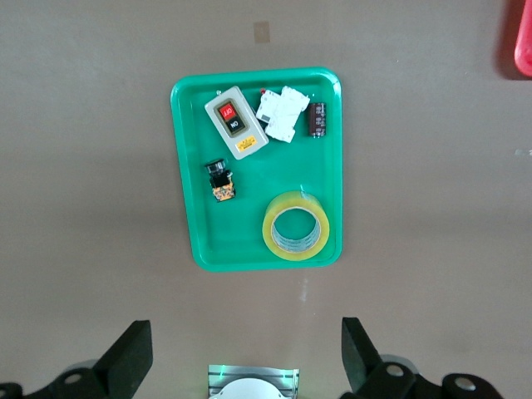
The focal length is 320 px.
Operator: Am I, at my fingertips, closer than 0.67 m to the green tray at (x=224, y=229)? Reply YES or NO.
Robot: YES
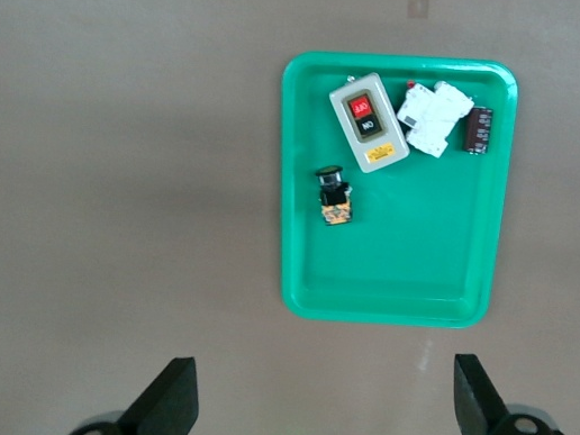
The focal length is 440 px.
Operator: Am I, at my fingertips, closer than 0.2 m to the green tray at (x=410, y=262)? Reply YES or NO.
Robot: NO
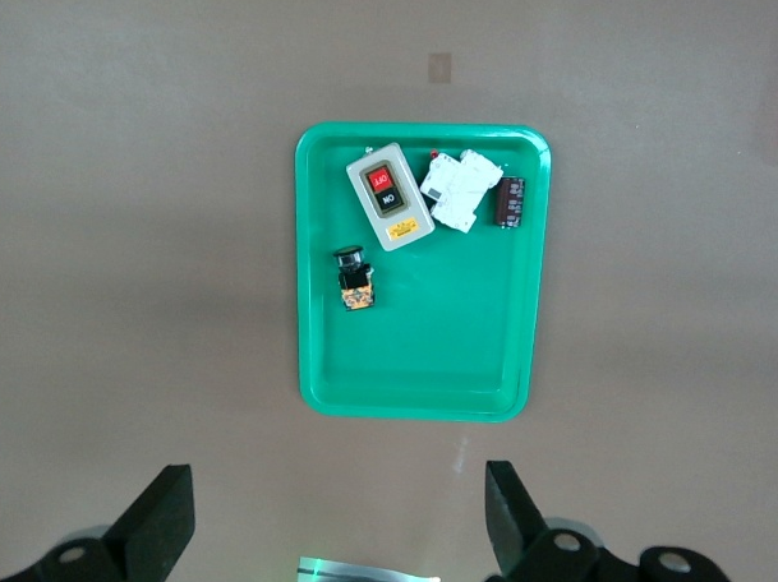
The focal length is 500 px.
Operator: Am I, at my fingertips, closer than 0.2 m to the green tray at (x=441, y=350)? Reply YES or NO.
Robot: NO
